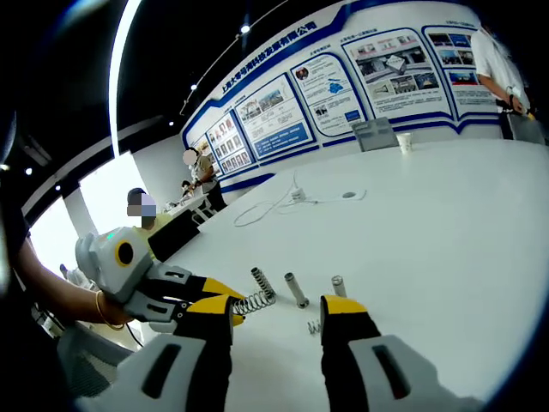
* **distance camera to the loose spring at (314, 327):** 6.9 inches
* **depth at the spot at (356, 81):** 58.0 inches
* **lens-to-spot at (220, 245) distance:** 20.6 inches
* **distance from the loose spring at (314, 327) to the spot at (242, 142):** 127.1 inches
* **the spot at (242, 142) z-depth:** 118.9 inches
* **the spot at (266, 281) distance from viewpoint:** 9.9 inches
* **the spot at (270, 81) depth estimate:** 80.2 inches
